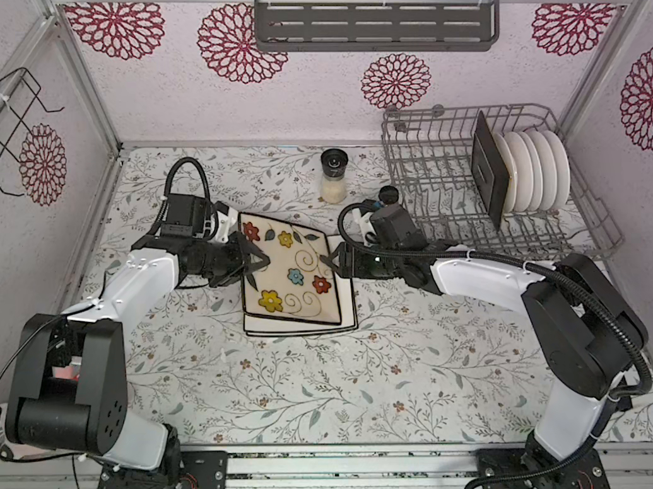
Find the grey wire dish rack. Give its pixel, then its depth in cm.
(428, 147), 123.4 cm
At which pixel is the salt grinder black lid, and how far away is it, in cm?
(335, 161), 104.2 cm
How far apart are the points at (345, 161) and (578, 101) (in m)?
0.608
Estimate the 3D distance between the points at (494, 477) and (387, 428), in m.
0.178
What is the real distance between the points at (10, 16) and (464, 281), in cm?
91.5
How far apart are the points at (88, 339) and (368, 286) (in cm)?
62.0
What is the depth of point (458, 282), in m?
0.647
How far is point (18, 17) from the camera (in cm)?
88.9
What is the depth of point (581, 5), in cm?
99.2
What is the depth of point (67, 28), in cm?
100.2
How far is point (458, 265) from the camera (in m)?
0.642
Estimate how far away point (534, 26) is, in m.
1.031
